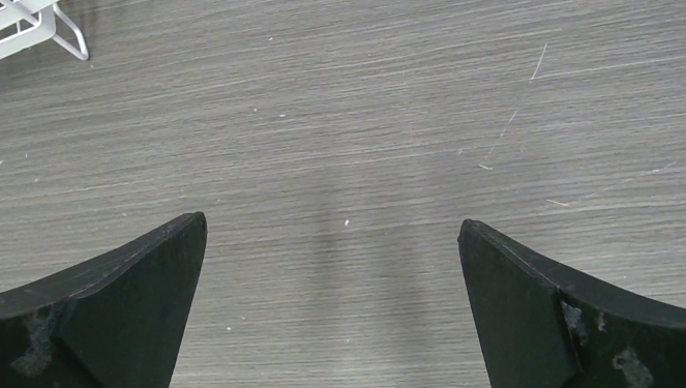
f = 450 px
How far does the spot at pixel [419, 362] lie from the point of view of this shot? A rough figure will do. Looks like 0.27 meters.
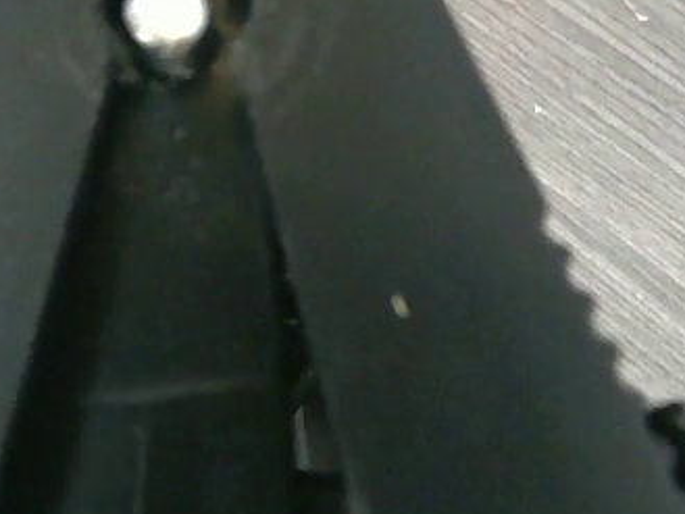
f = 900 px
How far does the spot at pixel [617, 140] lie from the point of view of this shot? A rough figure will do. Looks like 0.27 meters.
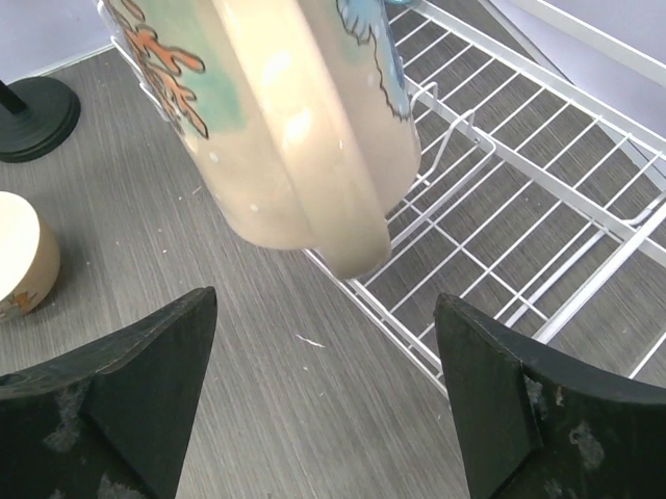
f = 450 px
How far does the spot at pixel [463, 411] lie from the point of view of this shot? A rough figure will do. Looks like 0.12 meters.
